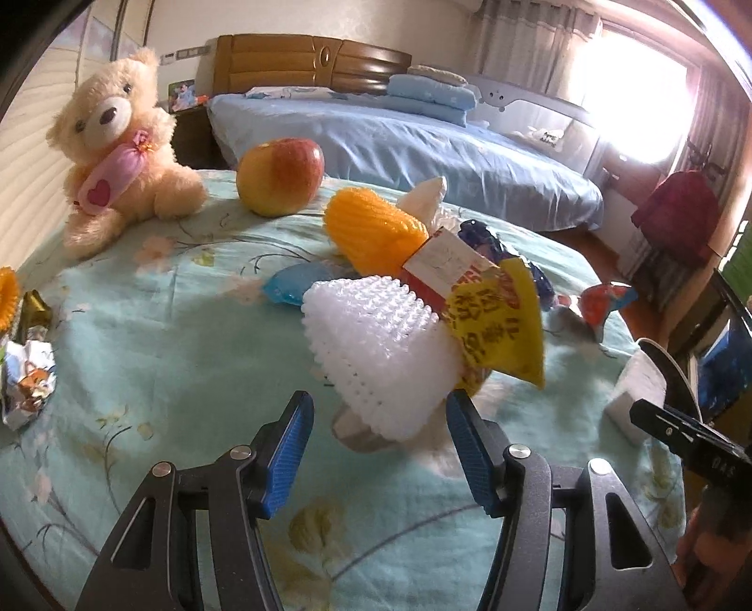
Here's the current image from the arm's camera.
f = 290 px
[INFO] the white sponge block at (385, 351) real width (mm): 72
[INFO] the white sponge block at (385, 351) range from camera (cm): 11.1
